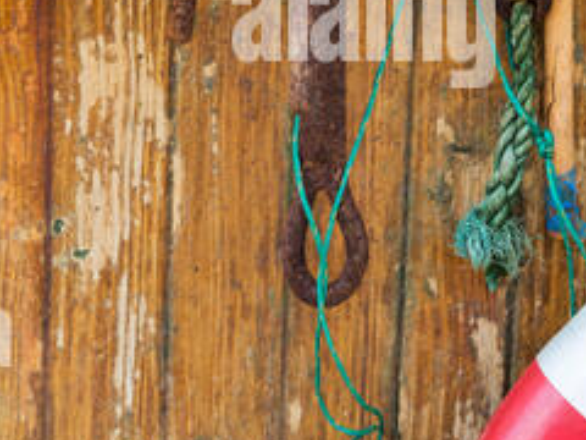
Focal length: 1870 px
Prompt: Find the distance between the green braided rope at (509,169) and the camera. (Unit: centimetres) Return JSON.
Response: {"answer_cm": 130}

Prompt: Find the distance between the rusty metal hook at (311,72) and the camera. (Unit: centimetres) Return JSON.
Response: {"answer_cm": 123}

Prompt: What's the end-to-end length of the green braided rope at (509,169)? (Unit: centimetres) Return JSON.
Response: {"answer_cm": 20}

